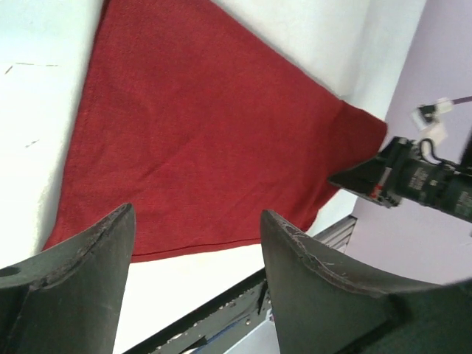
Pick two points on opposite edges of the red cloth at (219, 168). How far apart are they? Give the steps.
Real size: about 24.7 cm
Edge pixels: (200, 251), (252, 33)
Size in the image = sqrt((252 - 200)^2 + (251 - 33)^2) = 224 px
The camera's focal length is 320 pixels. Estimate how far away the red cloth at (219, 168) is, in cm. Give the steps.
Depth = focal length * real size / size in the image = 320 * 24.7 / 224 = 35.3 cm
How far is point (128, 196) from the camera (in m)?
0.277
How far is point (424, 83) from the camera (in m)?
0.671
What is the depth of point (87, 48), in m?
0.210
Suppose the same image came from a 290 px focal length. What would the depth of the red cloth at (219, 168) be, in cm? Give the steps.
Depth = focal length * real size / size in the image = 290 * 24.7 / 224 = 32.0 cm
